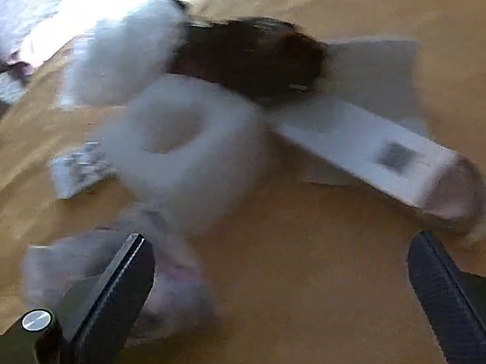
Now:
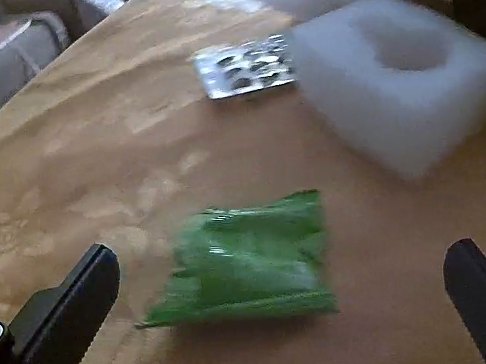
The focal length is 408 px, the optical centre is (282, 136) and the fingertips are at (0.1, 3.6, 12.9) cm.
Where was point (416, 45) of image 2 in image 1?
[180, 122]
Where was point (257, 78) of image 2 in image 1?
[93, 172]
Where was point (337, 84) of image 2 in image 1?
[124, 175]
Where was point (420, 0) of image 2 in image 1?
[193, 74]
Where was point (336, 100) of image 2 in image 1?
[132, 186]
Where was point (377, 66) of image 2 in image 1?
[145, 154]
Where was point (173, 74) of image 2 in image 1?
[38, 180]
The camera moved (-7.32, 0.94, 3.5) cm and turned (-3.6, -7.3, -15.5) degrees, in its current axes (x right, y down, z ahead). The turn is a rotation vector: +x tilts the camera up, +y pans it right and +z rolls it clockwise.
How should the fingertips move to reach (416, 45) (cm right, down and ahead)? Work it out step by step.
Same point in image 1: (180, 122)
Lens distortion: small
Corrected for the turn = (180, 122) rotated by (3.6, 7.3, 15.5) degrees = (243, 78)
Disparity in x = 243 - 416 = -173 px
Pixels from centre = 243 - 282 = -39 px
Depth = (focal length * move right - pixels from centre * move ahead) / disparity = (408 * (-7.32) - (-39) * 3.5) / (-173) = (-2986.56 - (-136.5)) / (-173) = -2850.06 / (-173) = 16.5 cm
Right of the camera ~ 5.7 cm
Down from the camera ~ -3.9 cm
From the fingertips = (right, down, depth) - fingertips = (5.7, -3.9, 16.5) - (0.1, 3.6, 12.9) = (5.6, -7.5, 3.6) cm
Between the fingers? no
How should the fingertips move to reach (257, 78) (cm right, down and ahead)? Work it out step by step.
Same point in image 1: (93, 172)
Lens distortion: too large to triangulate
Depth ~ 21.3 cm
Right of the camera = (x - centre x) * depth / focal length = (257 - 282) * 21.3 / 408 = -1.3 cm
Down from the camera = (y - centre y) * depth / focal length = (78 - 136) * 21.3 / 408 = -3.0 cm
From the fingertips = (right, down, depth) - fingertips = (-1.3, -3.0, 21.3) - (0.1, 3.6, 12.9) = (-1.4, -6.6, 8.4) cm
Between the fingers? no
